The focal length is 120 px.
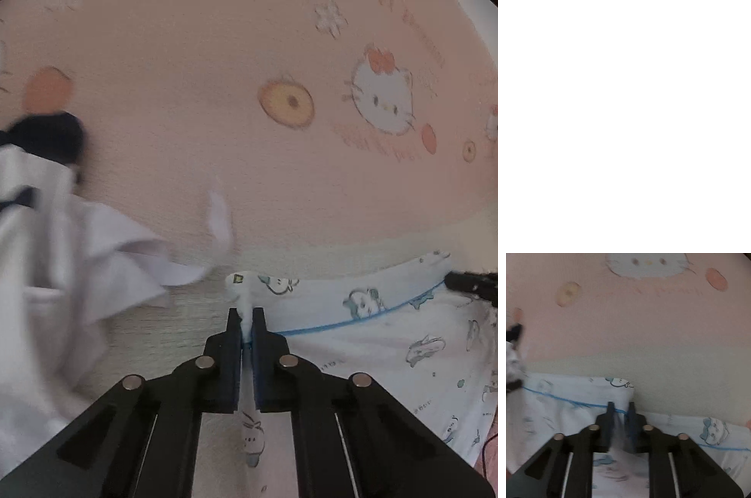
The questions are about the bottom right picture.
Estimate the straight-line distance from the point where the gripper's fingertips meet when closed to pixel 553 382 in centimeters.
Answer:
9.7

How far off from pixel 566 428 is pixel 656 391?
0.110 metres

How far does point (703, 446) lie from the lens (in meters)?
0.083

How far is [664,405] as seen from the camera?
103mm

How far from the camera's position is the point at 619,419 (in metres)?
0.101

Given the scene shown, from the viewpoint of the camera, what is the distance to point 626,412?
10.1cm

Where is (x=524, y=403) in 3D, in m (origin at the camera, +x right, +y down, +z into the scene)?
(-0.180, 0.048, 0.136)

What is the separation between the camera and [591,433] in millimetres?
72

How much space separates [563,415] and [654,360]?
0.122 m

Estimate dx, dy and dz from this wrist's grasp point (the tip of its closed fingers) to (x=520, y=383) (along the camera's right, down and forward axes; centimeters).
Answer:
(-19.5, -2.7, 2.0)

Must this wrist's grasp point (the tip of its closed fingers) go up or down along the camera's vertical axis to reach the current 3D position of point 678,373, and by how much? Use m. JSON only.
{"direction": "up", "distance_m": 0.043}

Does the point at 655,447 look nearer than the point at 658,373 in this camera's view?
Yes

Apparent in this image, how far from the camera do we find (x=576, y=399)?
0.389 feet

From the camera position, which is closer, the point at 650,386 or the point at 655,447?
the point at 655,447

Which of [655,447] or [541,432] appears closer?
[655,447]

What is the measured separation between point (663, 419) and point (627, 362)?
69 millimetres

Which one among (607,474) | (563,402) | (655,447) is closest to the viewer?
(655,447)

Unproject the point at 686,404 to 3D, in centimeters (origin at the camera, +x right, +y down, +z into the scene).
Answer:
(5.6, 2.7, 9.9)

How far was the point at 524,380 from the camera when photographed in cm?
14.7

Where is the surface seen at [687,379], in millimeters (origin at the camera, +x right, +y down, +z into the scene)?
(60, 4, 105)

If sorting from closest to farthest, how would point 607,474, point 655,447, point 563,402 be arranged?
point 655,447 → point 607,474 → point 563,402

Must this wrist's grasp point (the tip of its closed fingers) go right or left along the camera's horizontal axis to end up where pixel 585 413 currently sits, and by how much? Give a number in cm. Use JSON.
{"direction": "left", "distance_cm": 3.7}

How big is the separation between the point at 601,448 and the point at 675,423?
71 millimetres

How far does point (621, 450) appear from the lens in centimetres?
9.3

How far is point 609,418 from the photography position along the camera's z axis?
89 millimetres

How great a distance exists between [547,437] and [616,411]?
0.116 m

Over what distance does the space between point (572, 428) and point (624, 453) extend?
0.064m
